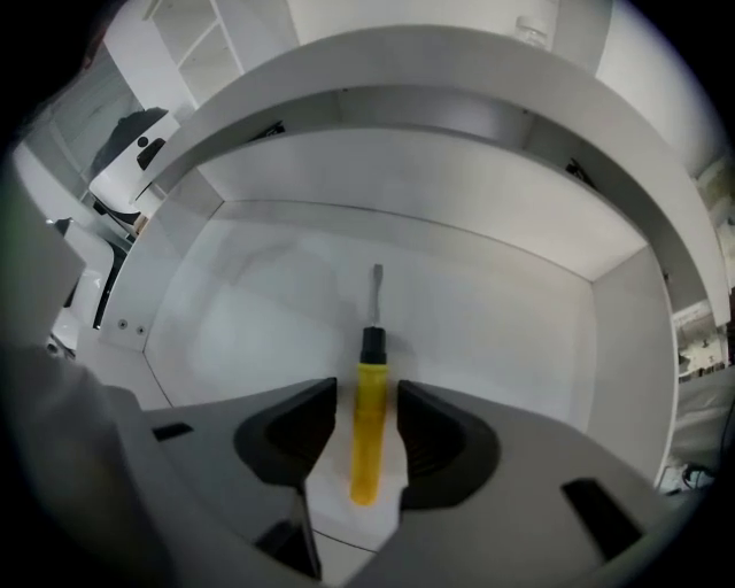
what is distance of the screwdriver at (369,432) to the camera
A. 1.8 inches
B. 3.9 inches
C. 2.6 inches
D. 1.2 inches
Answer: B
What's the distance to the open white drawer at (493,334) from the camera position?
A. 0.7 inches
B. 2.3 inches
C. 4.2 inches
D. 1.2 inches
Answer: C
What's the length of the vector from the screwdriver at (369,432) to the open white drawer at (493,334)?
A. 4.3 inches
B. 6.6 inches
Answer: A
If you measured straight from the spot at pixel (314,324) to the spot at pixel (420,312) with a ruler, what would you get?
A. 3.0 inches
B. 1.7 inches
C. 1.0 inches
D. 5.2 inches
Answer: A
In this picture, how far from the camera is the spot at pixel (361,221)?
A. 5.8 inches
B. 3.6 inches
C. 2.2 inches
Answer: A
